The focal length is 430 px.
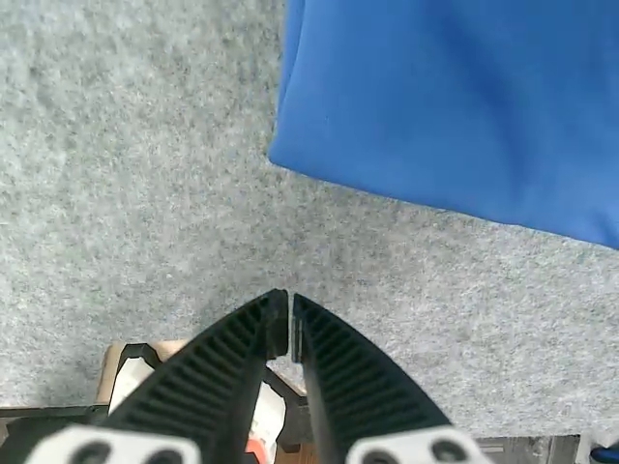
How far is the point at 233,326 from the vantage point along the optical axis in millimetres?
114

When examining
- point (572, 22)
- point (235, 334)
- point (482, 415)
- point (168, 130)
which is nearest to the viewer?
point (235, 334)

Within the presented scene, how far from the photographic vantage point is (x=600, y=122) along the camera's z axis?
16.0 cm

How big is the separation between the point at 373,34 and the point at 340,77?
0.02m

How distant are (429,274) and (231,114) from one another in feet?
0.40

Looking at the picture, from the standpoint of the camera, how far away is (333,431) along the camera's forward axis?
8.3cm

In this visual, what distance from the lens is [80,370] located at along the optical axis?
0.887ft

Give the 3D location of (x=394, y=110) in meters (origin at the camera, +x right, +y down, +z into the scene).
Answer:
(0.028, -0.046, 0.165)

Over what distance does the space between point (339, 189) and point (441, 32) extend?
76 mm

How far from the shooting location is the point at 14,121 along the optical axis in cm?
19.4

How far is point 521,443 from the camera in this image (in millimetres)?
1437

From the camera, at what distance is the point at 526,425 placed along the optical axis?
269 mm

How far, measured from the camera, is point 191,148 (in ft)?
0.64

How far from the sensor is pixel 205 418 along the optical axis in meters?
0.08

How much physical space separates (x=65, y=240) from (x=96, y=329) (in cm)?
5.9

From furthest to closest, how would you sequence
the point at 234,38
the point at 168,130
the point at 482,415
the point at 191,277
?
the point at 482,415, the point at 191,277, the point at 168,130, the point at 234,38

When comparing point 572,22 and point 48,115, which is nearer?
point 572,22

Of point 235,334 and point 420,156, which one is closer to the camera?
point 235,334

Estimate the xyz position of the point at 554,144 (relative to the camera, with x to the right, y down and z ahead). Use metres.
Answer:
(0.089, -0.033, 0.165)

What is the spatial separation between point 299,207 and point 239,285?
0.188ft

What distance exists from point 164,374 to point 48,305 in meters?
0.19

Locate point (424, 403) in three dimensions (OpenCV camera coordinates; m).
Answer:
(0.021, 0.034, 0.088)

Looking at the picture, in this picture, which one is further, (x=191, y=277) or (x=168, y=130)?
(x=191, y=277)
